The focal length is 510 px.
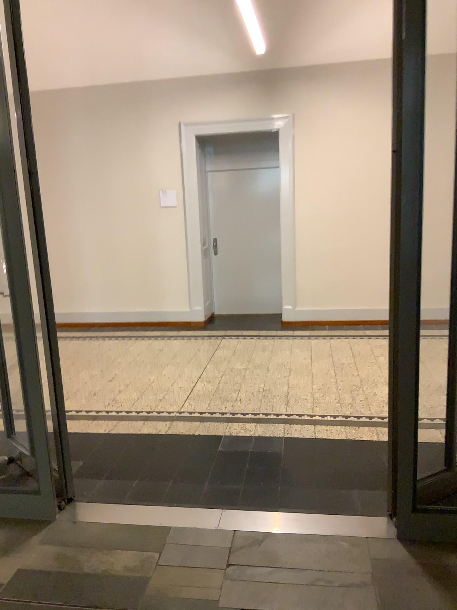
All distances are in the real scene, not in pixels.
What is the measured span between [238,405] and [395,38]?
2.66 m

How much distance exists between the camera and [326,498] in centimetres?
257

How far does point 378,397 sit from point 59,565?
8.24 ft

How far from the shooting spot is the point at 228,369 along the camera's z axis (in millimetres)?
4617

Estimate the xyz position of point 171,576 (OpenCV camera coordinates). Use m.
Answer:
(-0.23, 1.14, 2.08)

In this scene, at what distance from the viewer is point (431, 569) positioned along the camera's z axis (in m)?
2.08

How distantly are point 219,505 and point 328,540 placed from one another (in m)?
0.57

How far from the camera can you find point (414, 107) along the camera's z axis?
200cm

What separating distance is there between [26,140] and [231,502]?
1.98 meters

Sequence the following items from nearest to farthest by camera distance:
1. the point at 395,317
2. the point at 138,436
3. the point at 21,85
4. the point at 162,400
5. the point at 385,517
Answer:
the point at 395,317
the point at 21,85
the point at 385,517
the point at 138,436
the point at 162,400

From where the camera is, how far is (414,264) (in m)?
2.04

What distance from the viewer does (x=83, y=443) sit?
3279 mm

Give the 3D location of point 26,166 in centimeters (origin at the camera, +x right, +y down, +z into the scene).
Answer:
(-90, -58, 226)

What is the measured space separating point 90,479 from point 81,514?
1.07ft

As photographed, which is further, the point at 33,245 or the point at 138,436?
the point at 138,436

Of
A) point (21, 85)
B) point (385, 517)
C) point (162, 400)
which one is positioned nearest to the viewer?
point (21, 85)

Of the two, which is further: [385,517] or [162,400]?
[162,400]

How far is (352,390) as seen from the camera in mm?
4008

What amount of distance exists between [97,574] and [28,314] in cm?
118

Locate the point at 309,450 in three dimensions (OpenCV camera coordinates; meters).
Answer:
(0.50, 0.93, 3.09)

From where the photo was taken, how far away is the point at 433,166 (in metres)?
2.94

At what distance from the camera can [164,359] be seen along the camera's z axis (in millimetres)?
4961

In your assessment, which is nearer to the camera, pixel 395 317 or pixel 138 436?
pixel 395 317
